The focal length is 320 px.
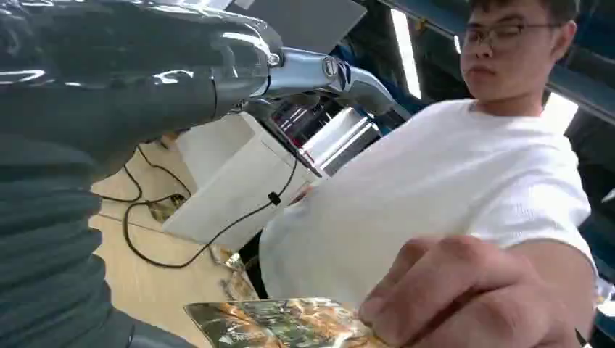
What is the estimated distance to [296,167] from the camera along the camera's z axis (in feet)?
2.051

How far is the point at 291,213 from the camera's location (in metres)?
0.725
